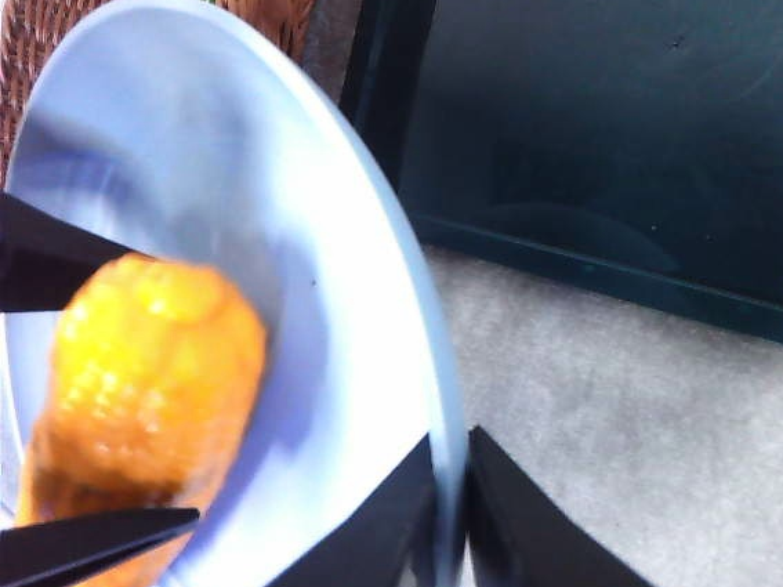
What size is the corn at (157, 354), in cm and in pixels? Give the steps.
True span ≈ 5.4 cm
Opposite edges: (120, 509), (180, 264)
Apparent span = sqrt((180 - 120)^2 + (509 - 264)^2) = 252 px
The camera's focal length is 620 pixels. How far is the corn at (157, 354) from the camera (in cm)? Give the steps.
Depth = focal length * true span / apparent span = 620 * 5.4 / 252 = 13.3 cm
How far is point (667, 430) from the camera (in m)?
0.197
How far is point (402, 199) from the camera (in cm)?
25.7
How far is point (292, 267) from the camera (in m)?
0.144
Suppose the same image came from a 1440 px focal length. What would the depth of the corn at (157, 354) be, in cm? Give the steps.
Depth = focal length * true span / apparent span = 1440 * 5.4 / 252 = 30.9 cm
